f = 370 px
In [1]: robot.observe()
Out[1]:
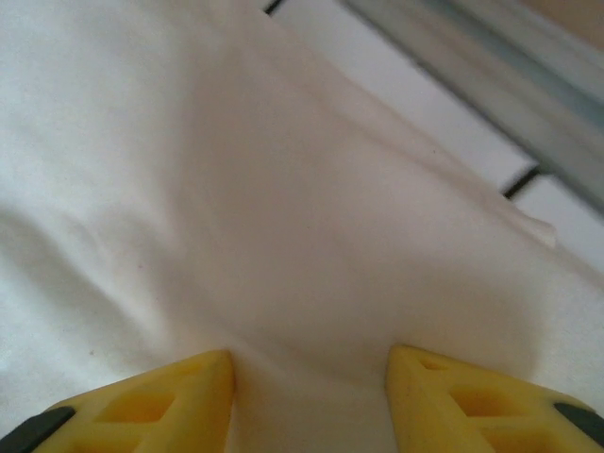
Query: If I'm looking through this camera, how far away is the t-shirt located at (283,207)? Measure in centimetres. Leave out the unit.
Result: 10.9
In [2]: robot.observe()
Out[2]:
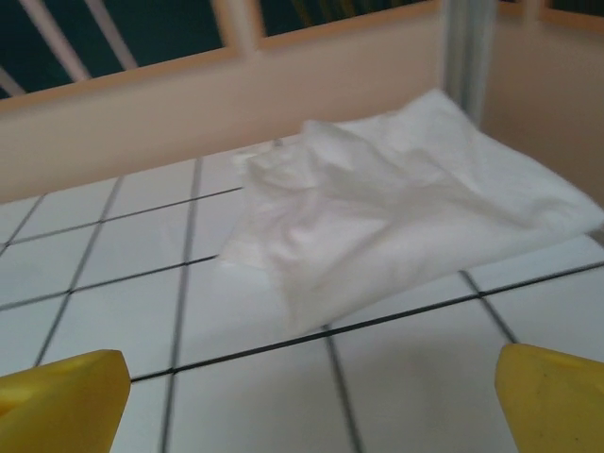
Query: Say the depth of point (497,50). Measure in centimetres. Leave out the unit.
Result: 40.6
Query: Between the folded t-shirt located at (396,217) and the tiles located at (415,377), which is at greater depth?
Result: folded t-shirt
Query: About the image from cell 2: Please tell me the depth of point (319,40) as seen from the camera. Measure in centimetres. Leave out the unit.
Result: 42.5
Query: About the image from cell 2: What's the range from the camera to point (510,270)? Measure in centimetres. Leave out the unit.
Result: 24.8
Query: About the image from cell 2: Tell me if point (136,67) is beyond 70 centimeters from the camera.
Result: No.
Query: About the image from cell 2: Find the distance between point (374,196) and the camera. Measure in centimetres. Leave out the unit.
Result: 29.7
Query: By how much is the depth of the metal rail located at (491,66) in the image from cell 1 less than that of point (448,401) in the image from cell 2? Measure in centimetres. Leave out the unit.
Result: 8.3
